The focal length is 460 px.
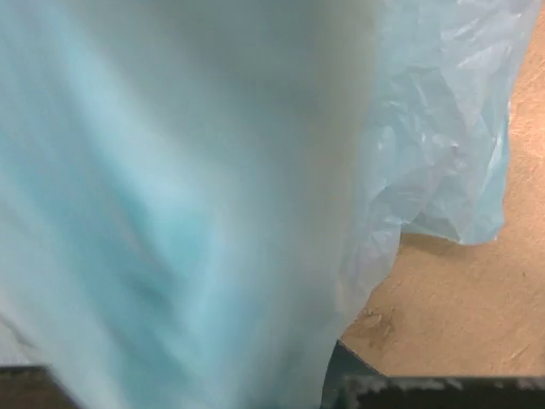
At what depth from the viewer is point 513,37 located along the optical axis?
0.442 ft

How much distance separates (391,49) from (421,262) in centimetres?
7.1

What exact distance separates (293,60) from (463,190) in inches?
2.65

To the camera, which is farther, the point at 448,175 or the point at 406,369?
the point at 406,369

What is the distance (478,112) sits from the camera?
0.137 m

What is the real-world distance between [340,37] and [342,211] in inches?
2.19

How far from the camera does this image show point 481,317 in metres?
0.149

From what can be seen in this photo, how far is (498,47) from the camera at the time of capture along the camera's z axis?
13.5 cm

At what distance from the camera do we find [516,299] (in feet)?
0.475

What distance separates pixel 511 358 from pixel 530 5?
0.360 ft

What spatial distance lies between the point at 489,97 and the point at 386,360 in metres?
0.096

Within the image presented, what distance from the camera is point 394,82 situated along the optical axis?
0.143 m

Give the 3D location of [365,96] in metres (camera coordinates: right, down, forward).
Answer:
(0.029, -0.034, 0.145)

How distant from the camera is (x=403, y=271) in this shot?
0.159 m

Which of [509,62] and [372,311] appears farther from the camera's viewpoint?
[372,311]

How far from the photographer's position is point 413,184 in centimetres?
13.9

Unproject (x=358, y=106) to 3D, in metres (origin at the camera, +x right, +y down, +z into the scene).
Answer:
(0.027, -0.030, 0.144)

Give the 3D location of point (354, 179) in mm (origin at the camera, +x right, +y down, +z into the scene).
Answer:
(25, -8, 143)

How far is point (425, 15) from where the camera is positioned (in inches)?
5.47

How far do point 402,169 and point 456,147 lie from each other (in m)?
0.017

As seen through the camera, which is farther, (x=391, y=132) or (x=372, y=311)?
(x=372, y=311)
